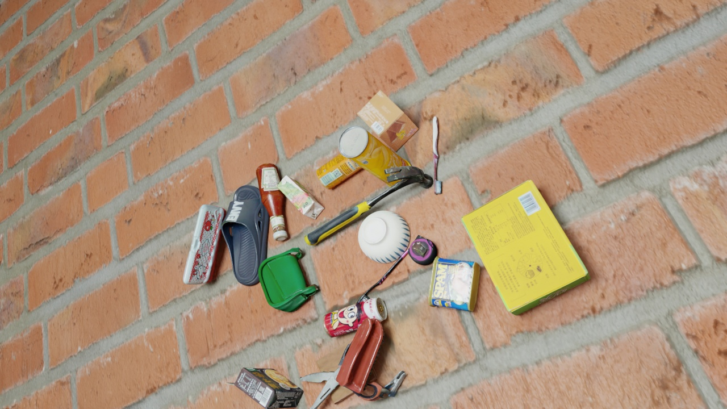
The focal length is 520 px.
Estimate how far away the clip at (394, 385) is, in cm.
105.5
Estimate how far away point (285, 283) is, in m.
1.192
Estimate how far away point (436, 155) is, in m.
1.152
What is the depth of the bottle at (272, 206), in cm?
131.3
